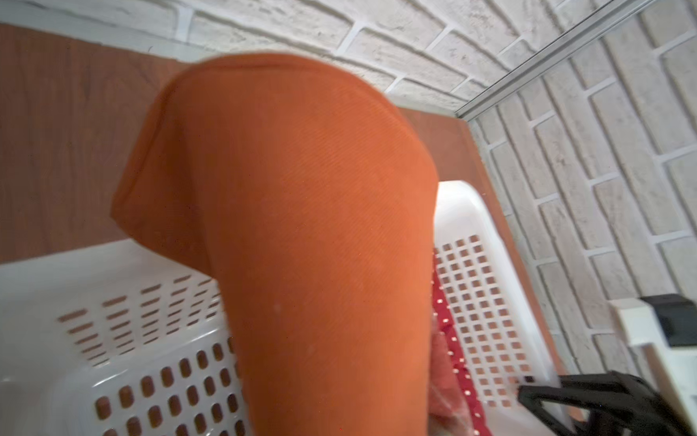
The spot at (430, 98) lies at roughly 518 millimetres from the camera.
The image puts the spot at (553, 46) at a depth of 488 millimetres.
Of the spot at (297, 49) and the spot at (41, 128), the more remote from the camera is the spot at (297, 49).
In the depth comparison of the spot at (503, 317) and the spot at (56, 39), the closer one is the spot at (56, 39).
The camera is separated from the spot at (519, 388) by 249 millimetres.
